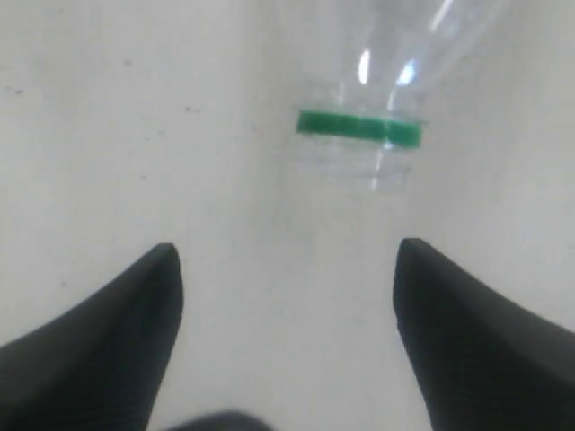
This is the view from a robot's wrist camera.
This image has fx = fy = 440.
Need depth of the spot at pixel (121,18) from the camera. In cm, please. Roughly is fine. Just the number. 15
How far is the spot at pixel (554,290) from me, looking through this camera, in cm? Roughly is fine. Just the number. 15
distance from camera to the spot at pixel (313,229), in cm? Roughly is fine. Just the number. 15
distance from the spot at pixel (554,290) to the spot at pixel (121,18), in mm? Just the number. 169
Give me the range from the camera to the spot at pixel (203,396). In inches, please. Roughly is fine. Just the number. 7
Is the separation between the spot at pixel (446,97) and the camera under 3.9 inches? No
